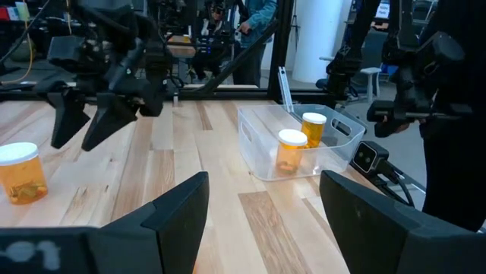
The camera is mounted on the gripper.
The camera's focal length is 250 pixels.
Nudging the pill bottle seen at (23,180) so it sits nearer the image's vertical centre line means moving it which way, left or right? right
Which direction, right or left, do you sweep the pill bottle seen at (23,180) to get it closer to the gripper, as the camera sees it? right
Sweeping a ruler's edge top-to-bottom across the picture, which object does it meet first, the pill bottle seen at (23,180) or the white cap seen at (292,137)? the white cap
